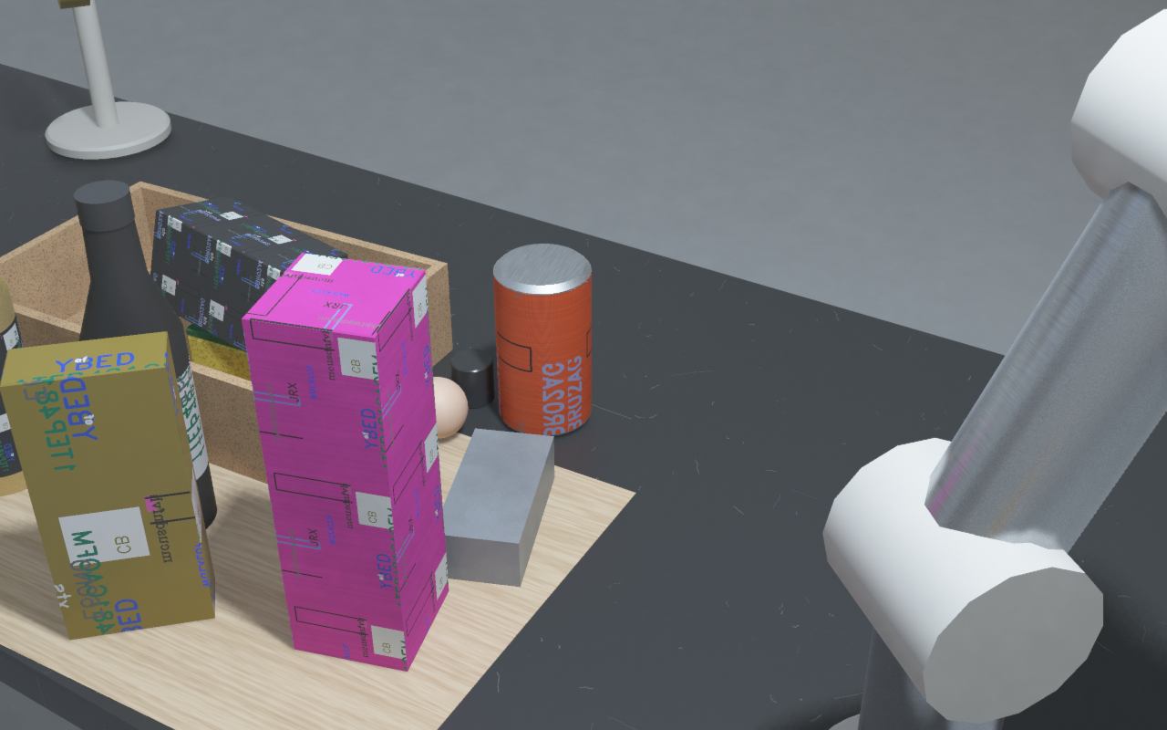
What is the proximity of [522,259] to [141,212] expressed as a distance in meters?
0.389

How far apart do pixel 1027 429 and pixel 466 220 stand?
777 millimetres

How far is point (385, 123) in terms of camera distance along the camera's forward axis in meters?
2.979

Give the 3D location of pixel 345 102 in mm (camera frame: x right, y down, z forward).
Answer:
(-527, -579, 3077)

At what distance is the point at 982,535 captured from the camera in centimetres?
55.8

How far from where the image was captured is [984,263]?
245.4 cm

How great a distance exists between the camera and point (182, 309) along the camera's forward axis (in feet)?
3.335

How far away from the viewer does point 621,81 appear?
3.177m

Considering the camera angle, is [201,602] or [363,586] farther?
[201,602]

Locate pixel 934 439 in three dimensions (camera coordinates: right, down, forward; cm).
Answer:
(15.4, 3.3, 61.3)

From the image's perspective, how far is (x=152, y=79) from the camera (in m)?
3.194

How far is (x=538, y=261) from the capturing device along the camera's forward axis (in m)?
0.934

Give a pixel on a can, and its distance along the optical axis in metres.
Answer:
(543, 338), 0.924 metres

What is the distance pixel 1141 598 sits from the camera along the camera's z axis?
83.4cm

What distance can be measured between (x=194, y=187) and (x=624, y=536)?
0.642m

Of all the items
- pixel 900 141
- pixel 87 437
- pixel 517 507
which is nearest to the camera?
pixel 87 437

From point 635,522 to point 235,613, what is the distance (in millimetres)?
254
